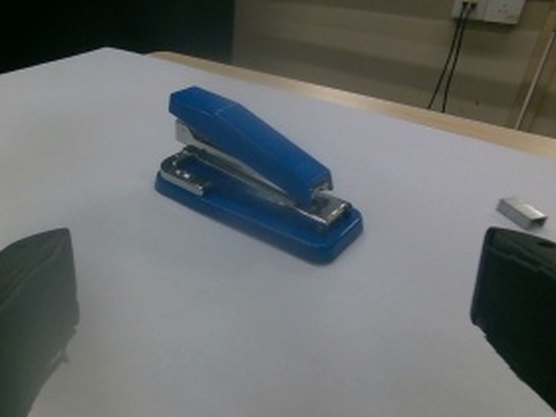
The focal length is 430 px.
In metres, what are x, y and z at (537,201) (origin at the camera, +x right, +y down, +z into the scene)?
(0.166, -0.004, 0.294)

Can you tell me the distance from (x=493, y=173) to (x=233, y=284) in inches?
8.46

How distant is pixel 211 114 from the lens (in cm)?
24.9

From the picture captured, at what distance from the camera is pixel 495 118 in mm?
1371

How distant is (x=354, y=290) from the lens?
0.704 ft

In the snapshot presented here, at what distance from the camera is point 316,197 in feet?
0.798

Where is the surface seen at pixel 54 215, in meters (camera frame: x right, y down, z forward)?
(-0.137, 0.004, 0.253)

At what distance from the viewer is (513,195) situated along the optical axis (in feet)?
0.980

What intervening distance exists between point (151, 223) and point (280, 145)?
8.8 cm

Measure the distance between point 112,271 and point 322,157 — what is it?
181 mm

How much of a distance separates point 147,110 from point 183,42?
0.835 metres

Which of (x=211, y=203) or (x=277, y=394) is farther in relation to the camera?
(x=211, y=203)

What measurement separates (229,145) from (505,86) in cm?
131.3

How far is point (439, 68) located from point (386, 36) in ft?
0.620

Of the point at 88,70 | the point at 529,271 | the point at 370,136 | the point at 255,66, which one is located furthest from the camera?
the point at 255,66

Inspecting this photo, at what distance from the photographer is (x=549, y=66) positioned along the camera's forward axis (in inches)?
49.45

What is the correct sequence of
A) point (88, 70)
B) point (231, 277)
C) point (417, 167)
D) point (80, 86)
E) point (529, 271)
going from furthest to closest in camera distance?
point (88, 70) > point (80, 86) > point (417, 167) > point (231, 277) > point (529, 271)

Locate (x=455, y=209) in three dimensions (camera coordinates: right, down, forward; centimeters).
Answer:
(11.0, 0.1, 28.1)

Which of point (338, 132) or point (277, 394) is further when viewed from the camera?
point (338, 132)

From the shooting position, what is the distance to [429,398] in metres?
0.169

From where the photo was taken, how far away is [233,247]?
23.7cm

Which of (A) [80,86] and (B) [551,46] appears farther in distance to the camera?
(B) [551,46]

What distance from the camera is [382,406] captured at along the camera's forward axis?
0.165 meters
